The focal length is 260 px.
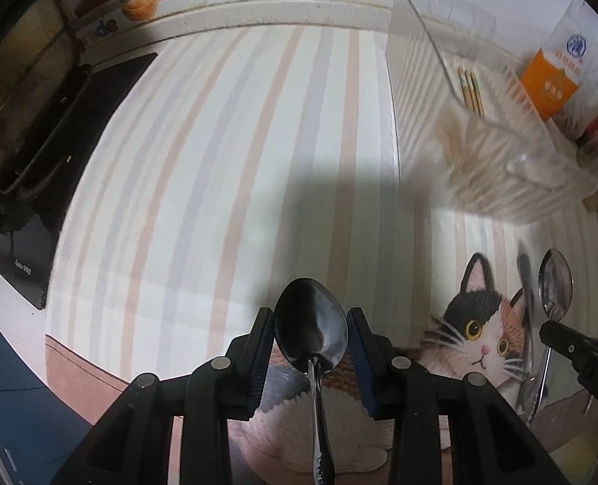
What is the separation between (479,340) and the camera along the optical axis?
158 millimetres

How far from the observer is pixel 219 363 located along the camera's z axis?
72mm

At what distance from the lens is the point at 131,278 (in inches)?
7.31

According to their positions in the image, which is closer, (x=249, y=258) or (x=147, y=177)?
(x=249, y=258)

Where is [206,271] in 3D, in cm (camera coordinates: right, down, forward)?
(-7.0, 2.2, 18.5)

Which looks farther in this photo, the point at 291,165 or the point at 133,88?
the point at 133,88

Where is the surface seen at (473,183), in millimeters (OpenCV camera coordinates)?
(117, -40, 141)

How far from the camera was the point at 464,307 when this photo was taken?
0.548 ft

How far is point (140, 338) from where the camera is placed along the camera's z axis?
6.74 inches

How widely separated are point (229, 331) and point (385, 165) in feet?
0.596

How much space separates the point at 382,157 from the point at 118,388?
0.310 meters

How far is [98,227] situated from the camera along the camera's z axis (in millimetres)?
202

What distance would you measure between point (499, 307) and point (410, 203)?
0.120 meters

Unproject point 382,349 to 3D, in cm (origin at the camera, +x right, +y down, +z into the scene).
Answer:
(2.8, 3.7, 7.9)

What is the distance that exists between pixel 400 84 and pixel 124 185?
12.20 inches

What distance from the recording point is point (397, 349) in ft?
0.533

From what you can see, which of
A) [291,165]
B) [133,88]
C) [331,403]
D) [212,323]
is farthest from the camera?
[133,88]

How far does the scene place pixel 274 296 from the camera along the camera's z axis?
0.583 feet

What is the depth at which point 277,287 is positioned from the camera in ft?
0.588

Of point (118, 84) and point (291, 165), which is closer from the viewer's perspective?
point (291, 165)

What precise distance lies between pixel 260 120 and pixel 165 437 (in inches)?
9.58

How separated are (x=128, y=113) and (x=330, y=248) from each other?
0.995 ft

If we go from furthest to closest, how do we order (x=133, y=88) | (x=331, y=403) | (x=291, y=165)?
(x=133, y=88)
(x=291, y=165)
(x=331, y=403)
